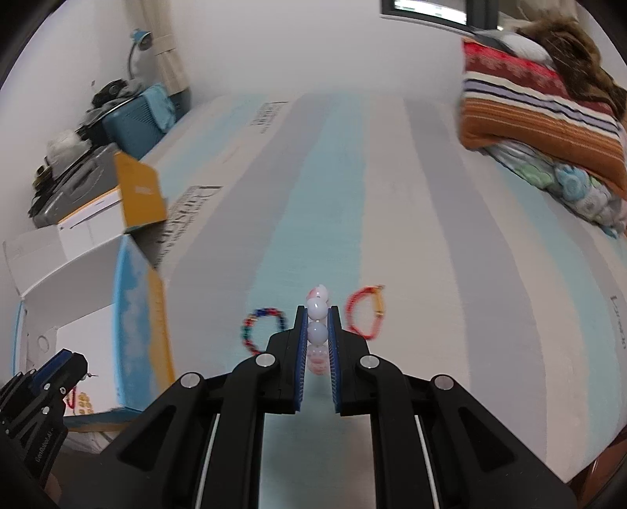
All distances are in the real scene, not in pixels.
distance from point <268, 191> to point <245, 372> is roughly 46 cm
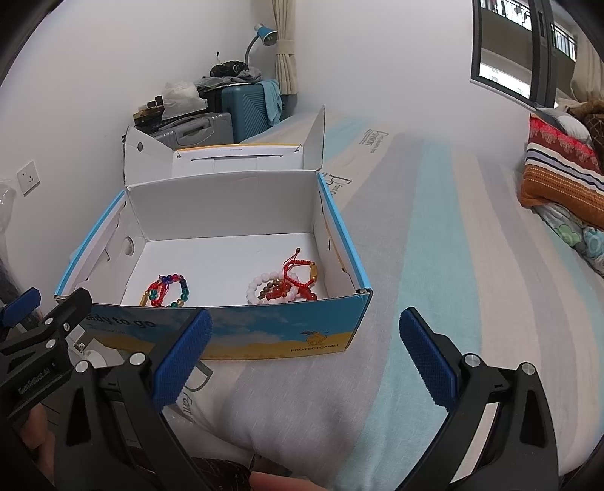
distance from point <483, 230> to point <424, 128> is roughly 79 cm
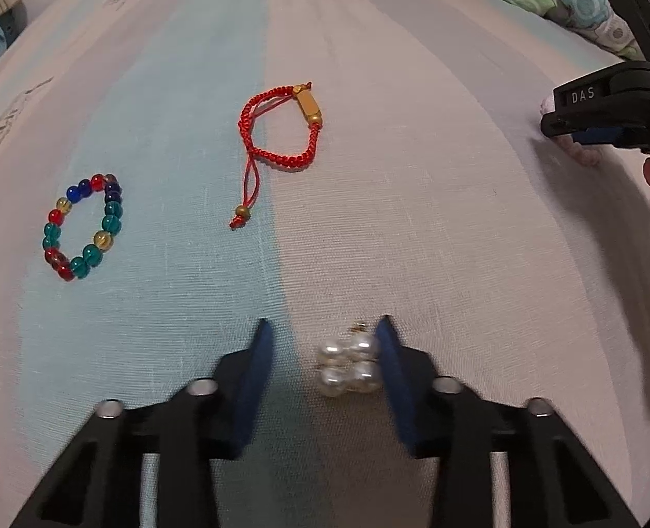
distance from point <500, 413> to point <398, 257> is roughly 8 cm
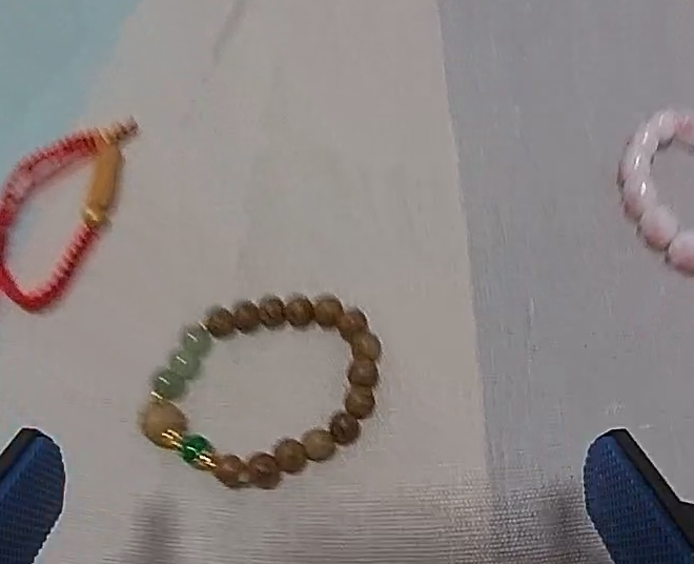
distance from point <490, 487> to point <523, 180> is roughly 10 cm
